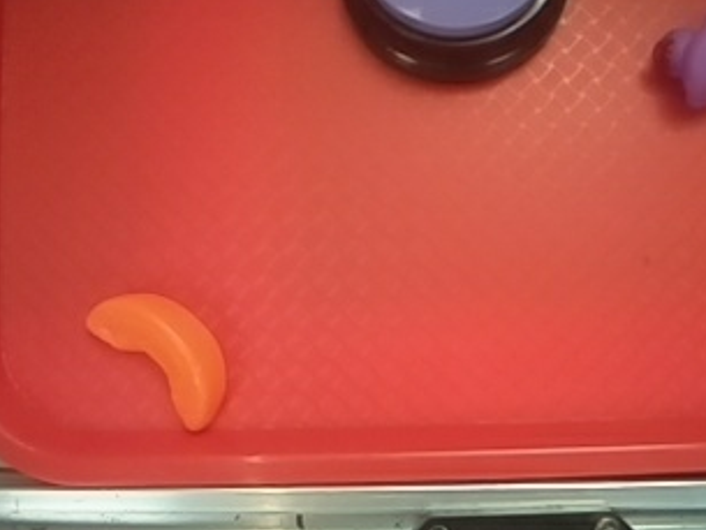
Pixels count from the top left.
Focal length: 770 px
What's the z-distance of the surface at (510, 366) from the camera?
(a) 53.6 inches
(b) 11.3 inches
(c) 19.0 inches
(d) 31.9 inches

b

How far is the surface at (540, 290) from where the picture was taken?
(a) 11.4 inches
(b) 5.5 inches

a

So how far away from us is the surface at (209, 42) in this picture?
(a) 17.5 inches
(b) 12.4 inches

b

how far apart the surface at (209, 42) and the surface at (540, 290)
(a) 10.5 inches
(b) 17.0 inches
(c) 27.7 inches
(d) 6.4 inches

d

